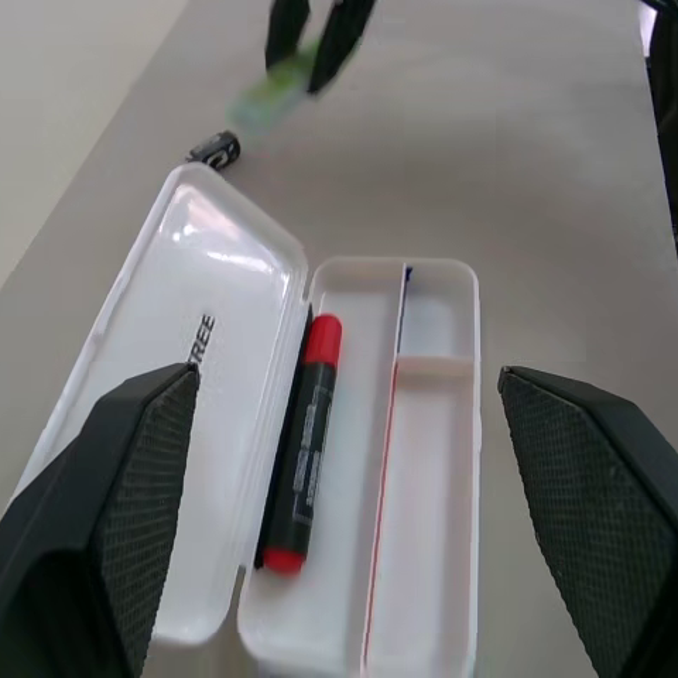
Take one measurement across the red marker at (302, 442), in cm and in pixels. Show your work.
Physical span ≈ 12.3 cm
Edges: (281, 574), (324, 315)
Span in pixels = √((324 − 281)² + (574 − 315)²) = 263 px
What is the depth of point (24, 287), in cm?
35.3
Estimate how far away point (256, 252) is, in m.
0.277
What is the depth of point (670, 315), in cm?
27.2
